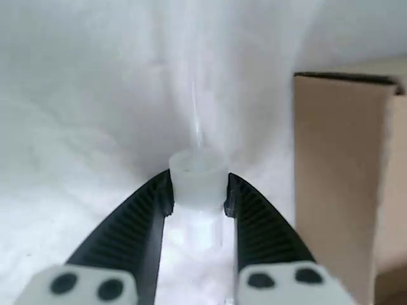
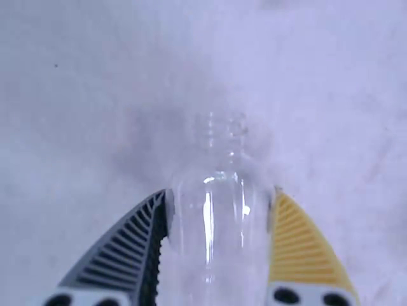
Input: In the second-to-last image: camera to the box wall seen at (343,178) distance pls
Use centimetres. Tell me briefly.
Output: I'd estimate 12.7 centimetres.
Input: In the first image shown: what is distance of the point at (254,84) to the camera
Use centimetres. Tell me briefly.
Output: That's 14.6 centimetres.
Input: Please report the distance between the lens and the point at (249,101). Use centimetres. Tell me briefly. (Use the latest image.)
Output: It's roughly 13.6 centimetres from the lens.
